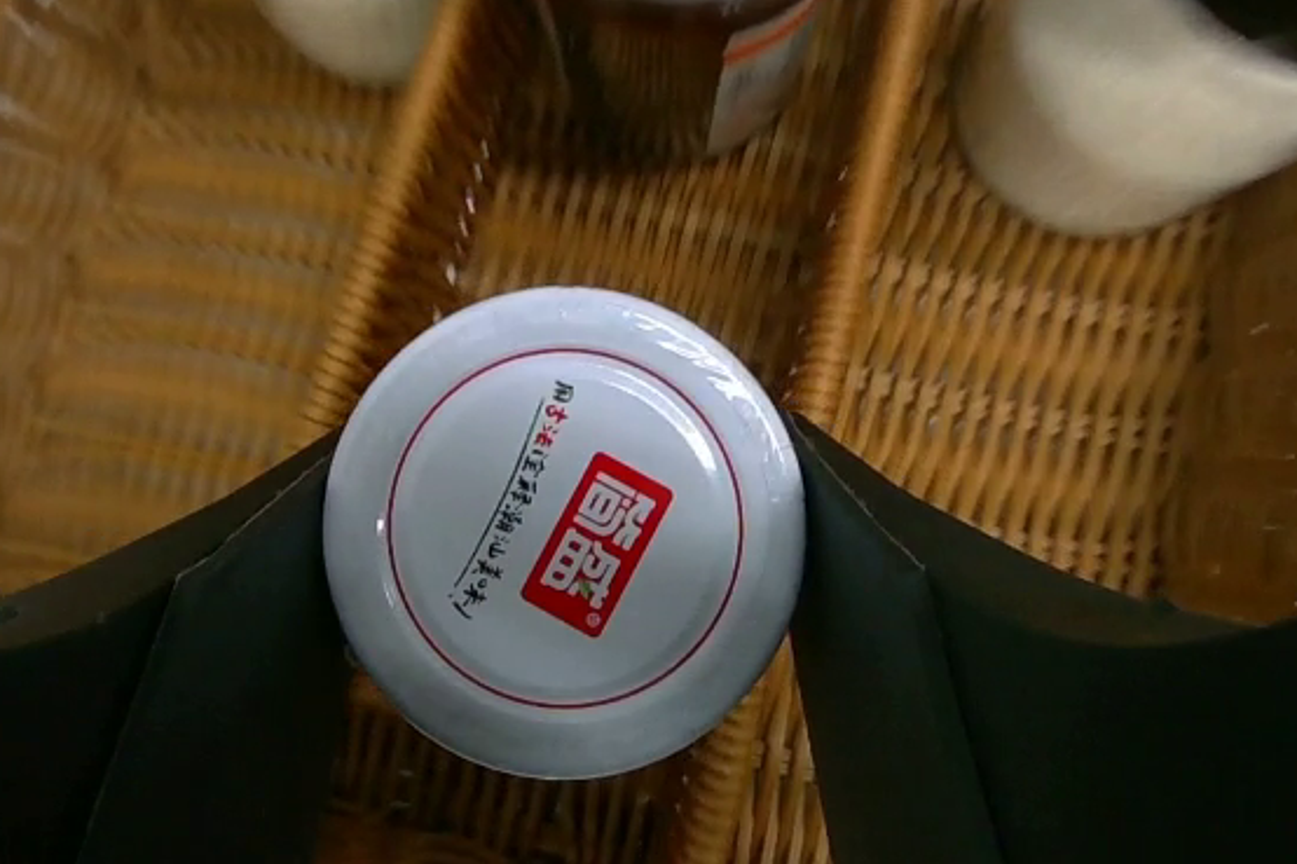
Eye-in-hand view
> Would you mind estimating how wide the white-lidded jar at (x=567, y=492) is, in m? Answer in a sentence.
The width of the white-lidded jar at (x=567, y=492) is 0.055 m.
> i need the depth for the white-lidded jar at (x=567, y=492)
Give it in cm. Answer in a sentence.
From the lens, the white-lidded jar at (x=567, y=492) is about 10.2 cm away.
